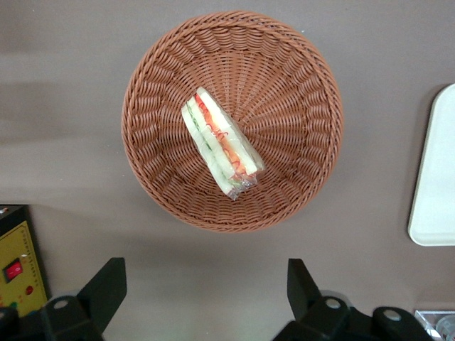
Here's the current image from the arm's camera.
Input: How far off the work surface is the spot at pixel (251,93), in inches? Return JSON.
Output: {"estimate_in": 0.8}
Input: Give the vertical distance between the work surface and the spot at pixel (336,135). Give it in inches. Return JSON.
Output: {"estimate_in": 2.3}
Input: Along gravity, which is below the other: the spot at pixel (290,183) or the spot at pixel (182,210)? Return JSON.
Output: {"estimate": "spot at pixel (290,183)"}
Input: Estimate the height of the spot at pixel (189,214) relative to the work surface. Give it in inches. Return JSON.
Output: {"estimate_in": 2.0}
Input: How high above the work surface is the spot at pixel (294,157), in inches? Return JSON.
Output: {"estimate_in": 0.6}
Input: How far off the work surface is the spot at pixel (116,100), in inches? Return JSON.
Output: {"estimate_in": 0.0}
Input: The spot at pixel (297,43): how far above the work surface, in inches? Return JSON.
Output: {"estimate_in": 2.4}
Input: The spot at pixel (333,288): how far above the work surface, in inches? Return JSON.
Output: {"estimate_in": 0.0}
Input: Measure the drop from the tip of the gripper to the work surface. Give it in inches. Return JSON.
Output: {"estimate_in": 11.0}
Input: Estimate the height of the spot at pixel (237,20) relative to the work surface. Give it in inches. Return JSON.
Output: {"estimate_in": 2.3}
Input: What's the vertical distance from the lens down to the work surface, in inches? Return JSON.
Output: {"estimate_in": 16.4}
